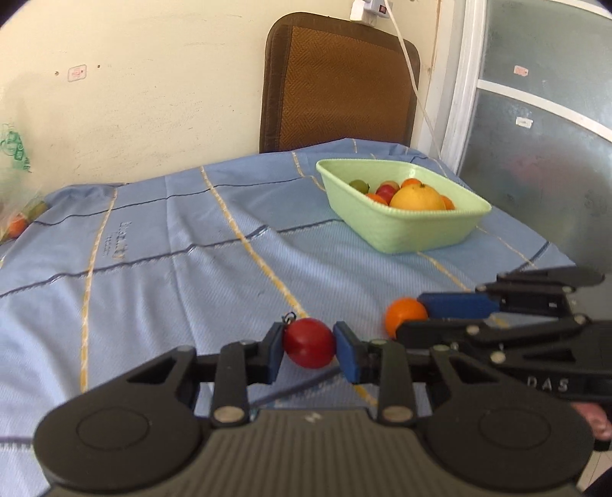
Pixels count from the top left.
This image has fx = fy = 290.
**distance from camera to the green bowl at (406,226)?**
23.9 centimetres

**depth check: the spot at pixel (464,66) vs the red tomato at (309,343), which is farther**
the spot at pixel (464,66)

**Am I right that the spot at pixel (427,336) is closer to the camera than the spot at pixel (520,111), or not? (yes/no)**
yes

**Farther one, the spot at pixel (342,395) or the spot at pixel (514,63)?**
the spot at pixel (514,63)

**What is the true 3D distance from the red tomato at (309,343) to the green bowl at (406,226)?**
15.2 centimetres

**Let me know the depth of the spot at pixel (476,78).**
47.2 centimetres

